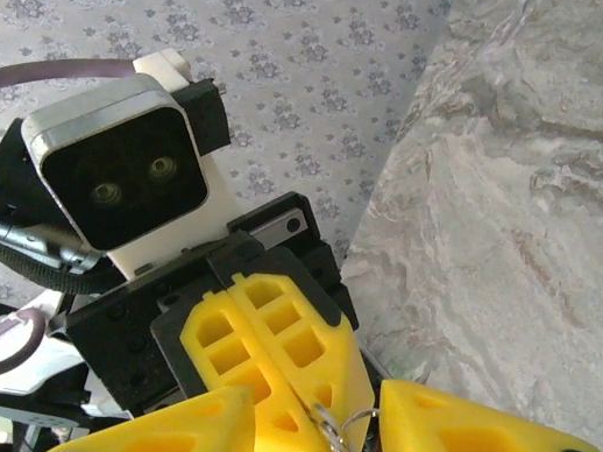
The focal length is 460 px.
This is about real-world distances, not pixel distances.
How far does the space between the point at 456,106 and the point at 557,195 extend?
230 mm

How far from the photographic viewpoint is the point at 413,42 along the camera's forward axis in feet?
2.55

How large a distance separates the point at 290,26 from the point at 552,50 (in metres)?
0.39

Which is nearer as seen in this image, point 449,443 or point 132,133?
point 449,443

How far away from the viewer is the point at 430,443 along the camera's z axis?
0.213 feet

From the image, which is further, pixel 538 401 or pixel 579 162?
pixel 579 162

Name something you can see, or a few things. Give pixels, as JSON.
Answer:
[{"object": "key ring", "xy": [349, 446]}]

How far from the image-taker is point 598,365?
33.9cm

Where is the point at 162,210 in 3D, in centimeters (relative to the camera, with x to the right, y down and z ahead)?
(-4.4, -0.5, 14.6)

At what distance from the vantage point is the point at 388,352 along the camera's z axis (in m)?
0.58

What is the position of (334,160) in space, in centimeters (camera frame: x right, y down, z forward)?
(5.8, -11.4, 79.0)

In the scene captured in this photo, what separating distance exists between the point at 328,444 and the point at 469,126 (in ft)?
1.74

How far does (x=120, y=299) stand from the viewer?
15.4 centimetres

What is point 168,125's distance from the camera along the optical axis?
0.424ft

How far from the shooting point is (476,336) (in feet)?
1.49

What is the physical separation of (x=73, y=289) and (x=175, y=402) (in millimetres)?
74

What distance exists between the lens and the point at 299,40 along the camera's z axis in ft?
2.36

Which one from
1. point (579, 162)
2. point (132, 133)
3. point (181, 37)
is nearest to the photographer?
point (132, 133)
